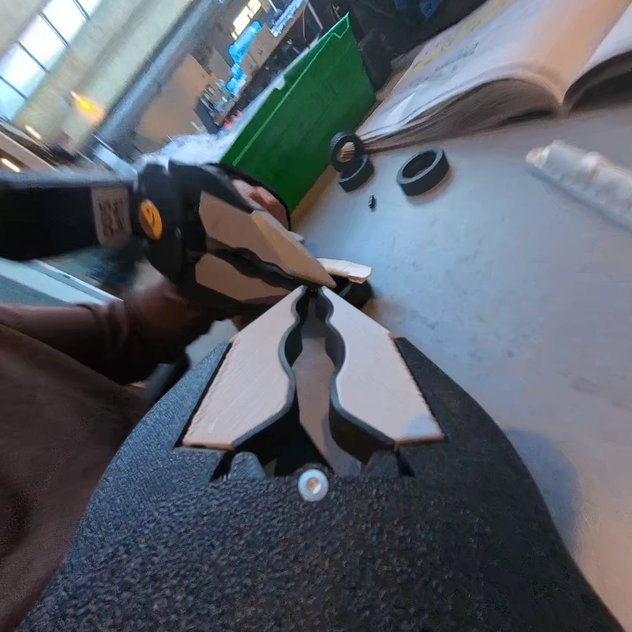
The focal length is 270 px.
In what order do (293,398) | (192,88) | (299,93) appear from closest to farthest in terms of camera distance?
(293,398)
(299,93)
(192,88)

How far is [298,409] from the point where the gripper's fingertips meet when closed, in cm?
9.6

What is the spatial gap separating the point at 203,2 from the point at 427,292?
256.93 inches

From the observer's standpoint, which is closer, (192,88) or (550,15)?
(550,15)

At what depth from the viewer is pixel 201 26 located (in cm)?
426.0

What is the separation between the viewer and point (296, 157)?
0.380 meters

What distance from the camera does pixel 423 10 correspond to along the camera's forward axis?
0.368 meters

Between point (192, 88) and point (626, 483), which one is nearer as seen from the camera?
point (626, 483)

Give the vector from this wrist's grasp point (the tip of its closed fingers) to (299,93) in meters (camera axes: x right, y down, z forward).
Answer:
(-0.022, -0.280, 0.198)

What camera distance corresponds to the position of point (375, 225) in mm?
256

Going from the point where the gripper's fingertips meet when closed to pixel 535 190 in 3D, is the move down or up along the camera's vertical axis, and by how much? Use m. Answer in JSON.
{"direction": "up", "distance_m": 0.064}

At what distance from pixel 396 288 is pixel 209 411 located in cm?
16.3

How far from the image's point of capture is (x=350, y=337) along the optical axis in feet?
0.322

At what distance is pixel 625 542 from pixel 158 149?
6394mm

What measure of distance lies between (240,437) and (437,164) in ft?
0.811

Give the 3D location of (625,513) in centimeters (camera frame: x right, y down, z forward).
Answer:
(10.3, 6.5, 8.8)

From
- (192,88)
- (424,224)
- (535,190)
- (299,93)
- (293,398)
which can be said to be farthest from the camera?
(192,88)

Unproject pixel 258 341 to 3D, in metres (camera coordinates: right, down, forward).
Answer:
(-0.021, 0.009, 0.095)

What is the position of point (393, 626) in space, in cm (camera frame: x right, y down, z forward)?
(1.1, 4.3, 3.7)

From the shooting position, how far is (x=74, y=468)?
0.651 feet

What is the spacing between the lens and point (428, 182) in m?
0.226

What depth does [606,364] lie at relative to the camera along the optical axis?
0.108 metres

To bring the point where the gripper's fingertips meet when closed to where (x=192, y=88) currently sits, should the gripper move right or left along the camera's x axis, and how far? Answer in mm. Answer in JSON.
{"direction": "left", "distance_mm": 2140}

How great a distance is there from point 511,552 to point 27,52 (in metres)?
6.862

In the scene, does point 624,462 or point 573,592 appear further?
point 624,462

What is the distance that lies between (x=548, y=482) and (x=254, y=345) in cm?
12.4

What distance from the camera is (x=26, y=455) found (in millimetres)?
185
